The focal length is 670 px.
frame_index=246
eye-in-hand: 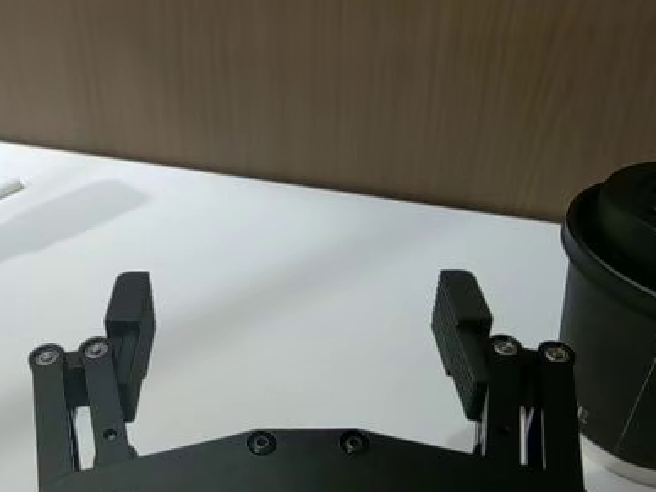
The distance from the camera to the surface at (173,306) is 0.356 m.
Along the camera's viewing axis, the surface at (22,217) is 0.415 m out.
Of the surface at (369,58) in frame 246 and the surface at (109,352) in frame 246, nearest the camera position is the surface at (109,352) in frame 246.
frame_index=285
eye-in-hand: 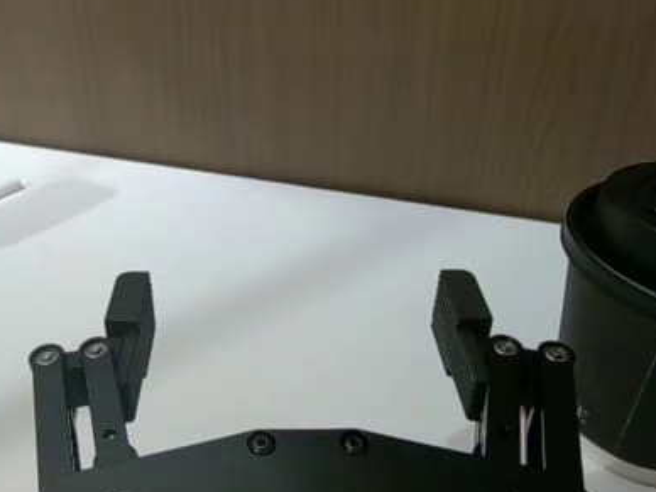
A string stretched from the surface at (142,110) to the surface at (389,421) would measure 0.277 m.
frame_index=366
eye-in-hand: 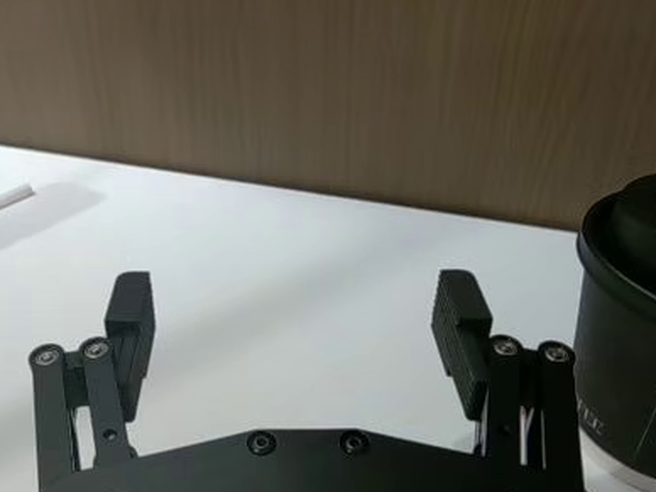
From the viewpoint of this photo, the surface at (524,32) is 0.368 m away.
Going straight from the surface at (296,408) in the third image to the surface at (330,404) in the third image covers 0.016 m.
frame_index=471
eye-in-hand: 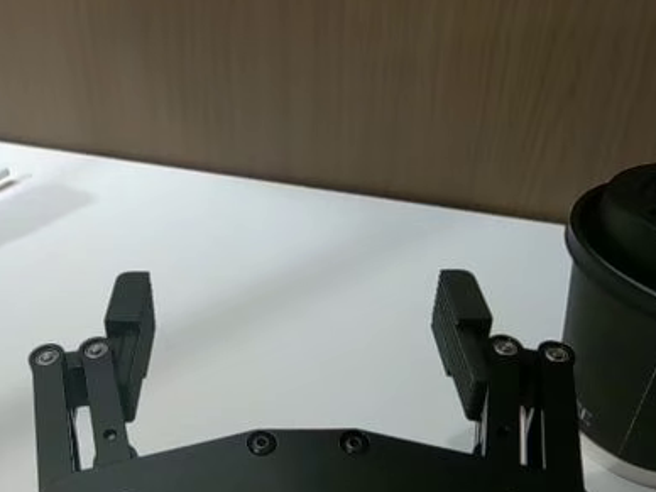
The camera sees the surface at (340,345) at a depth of 0.343 m.
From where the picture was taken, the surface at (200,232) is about 0.413 m away.
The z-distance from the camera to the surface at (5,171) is 0.460 m.
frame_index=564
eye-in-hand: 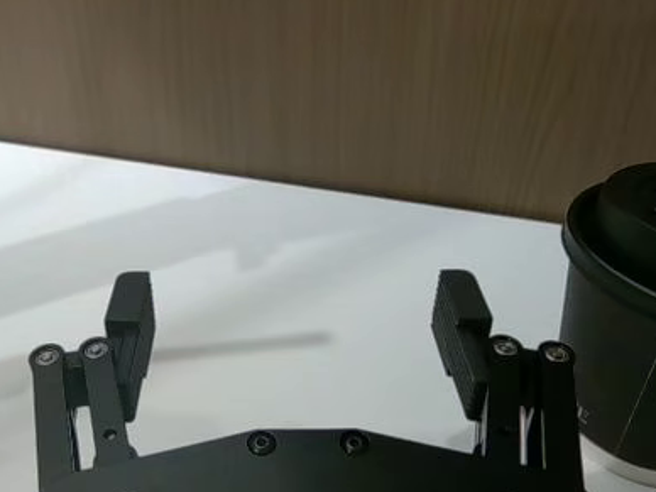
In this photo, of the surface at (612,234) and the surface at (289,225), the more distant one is the surface at (289,225).
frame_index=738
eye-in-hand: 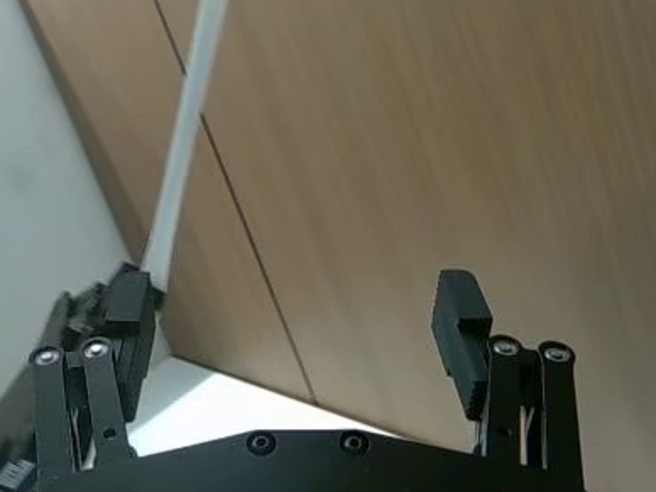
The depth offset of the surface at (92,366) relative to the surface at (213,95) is -0.487 m.
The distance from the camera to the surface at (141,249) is 1.010 m.
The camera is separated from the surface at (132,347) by 0.160 m.
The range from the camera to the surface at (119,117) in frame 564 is 0.462 m.
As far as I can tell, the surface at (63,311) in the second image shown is 0.347 m from the camera.
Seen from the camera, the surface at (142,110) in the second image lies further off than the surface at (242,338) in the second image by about 0.113 m.
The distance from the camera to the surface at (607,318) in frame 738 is 0.424 m.
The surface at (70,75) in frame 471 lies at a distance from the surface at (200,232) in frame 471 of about 0.158 m.
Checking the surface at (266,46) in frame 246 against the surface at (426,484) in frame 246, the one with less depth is the surface at (426,484) in frame 246.
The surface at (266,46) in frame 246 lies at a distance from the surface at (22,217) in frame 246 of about 0.193 m.
